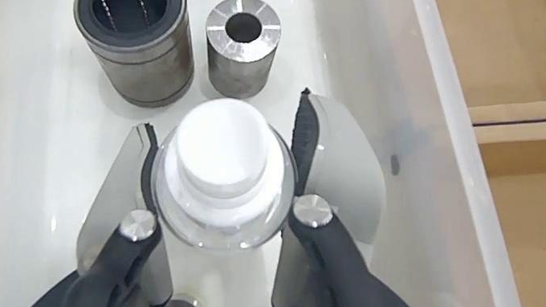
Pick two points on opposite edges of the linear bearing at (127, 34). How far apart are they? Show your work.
Real span ≈ 4.6 cm
Endpoints: (84, 39), (188, 27)
Span in the image = √((188 - 84)² + (39 - 27)²) = 105 px
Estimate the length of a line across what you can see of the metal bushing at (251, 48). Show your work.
Real span ≈ 3.5 cm
Endpoints: (207, 48), (278, 48)
Span in the image = 278 - 207 = 71 px
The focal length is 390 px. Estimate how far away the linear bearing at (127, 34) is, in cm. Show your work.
Distance = focal length × real span / span in the image = 390 × 4.6 / 105 = 17.1 cm
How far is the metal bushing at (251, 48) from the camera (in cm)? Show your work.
Distance = focal length × real span / span in the image = 390 × 3.5 / 71 = 19.2 cm
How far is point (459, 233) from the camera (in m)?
0.131
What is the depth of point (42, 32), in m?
0.245
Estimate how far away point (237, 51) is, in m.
0.190
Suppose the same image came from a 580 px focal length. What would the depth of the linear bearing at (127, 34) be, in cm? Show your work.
Distance = focal length × real span / span in the image = 580 × 4.6 / 105 = 25.4 cm
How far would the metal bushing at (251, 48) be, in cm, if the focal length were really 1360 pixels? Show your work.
Distance = focal length × real span / span in the image = 1360 × 3.5 / 71 = 67.0 cm
